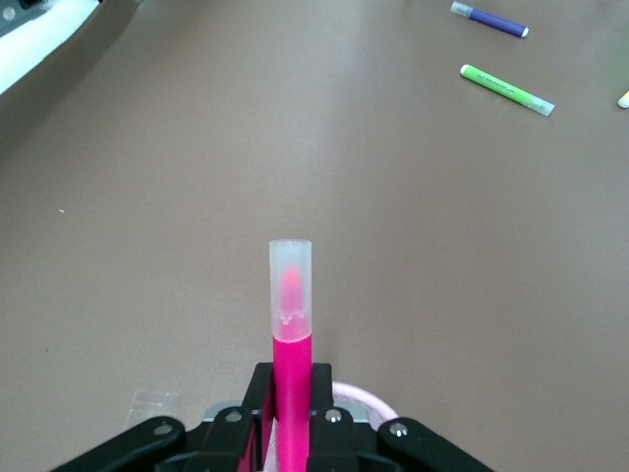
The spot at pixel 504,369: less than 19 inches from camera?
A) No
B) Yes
B)
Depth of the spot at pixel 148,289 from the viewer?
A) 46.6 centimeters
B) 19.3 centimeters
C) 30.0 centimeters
C)
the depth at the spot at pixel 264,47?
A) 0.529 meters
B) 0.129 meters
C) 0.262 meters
A)
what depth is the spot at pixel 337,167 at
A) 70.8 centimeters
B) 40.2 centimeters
B)
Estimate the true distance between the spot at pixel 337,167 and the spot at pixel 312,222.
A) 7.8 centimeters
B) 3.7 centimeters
A)
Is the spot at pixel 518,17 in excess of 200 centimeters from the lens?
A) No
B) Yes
A)
